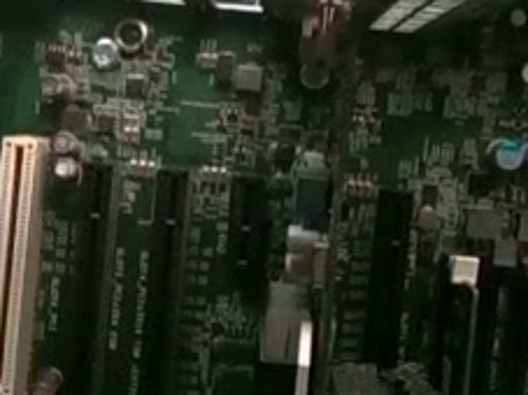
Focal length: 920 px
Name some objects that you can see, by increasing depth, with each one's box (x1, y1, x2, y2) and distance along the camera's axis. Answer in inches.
- black expansion slot: [228, 177, 272, 309], 10.0 in
- black expansion slot: [363, 188, 414, 369], 10.1 in

